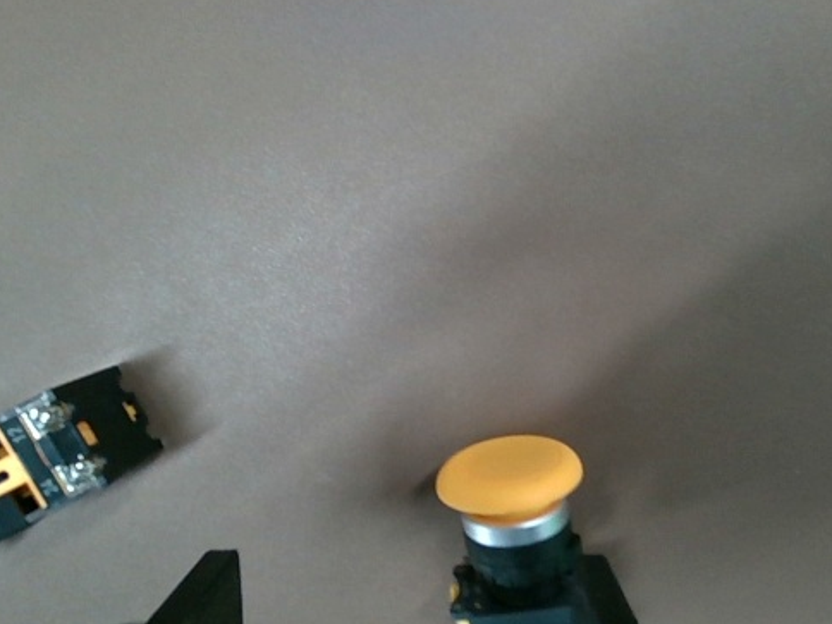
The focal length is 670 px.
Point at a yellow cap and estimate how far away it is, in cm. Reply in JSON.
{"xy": [507, 480], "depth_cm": 16.7}
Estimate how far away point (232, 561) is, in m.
0.148
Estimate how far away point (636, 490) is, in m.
0.196
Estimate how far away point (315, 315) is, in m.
0.195
